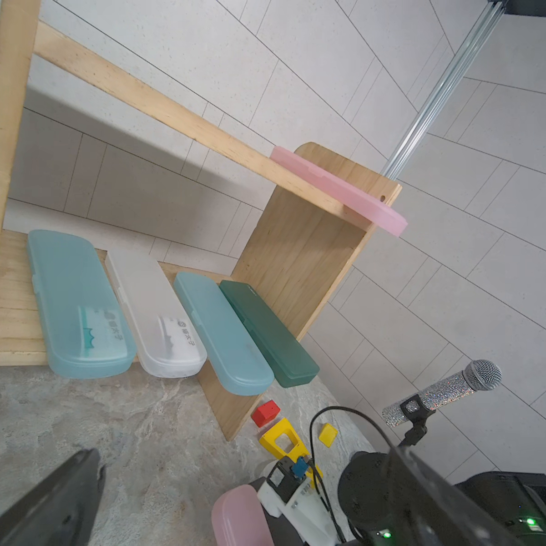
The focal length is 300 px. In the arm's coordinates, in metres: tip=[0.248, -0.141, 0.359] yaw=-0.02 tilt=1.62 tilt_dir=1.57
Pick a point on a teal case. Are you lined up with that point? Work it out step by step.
Teal case: at (86, 332)
Where the gripper would land if lowered vertically: below the picture
Offset right in the picture ≈ -0.099 m
Offset up in the picture ≈ 0.170 m
Picture right, in the arm's axes = (cos(yaw), sin(yaw)) = (cos(-0.02), sin(-0.02)) = (1.000, -0.020)
Picture up, in the arm's axes = (-sin(yaw), cos(yaw)) = (0.020, 1.000)
Move = offset right × picture right + offset up × picture up = -0.099 × (1.000, -0.020) + 0.170 × (0.020, 1.000) = (-0.096, 0.172) m
Target = tip + move = (0.248, -0.141) + (-0.096, 0.172) = (0.152, 0.031) m
Distance to move = √((-0.096)² + 0.172²) = 0.197 m
Lined up (within 0.02 m)? 0.197 ≥ 0.02, so no
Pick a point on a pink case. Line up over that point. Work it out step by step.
Pink case: at (331, 184)
Where the gripper would land if lowered vertically: below the picture
Offset right in the picture ≈ 0.063 m
Offset up in the picture ≈ 0.275 m
Picture right, in the arm's axes = (cos(yaw), sin(yaw)) = (cos(-0.02), sin(-0.02)) = (1.000, -0.020)
Picture up, in the arm's axes = (-sin(yaw), cos(yaw)) = (0.020, 1.000)
Move = offset right × picture right + offset up × picture up = 0.063 × (1.000, -0.020) + 0.275 × (0.020, 1.000) = (0.069, 0.274) m
Target = tip + move = (0.248, -0.141) + (0.069, 0.274) = (0.317, 0.133) m
Distance to move = √(0.069² + 0.274²) = 0.283 m
Already lined up (within 0.02 m)? 0.283 ≥ 0.02, so no
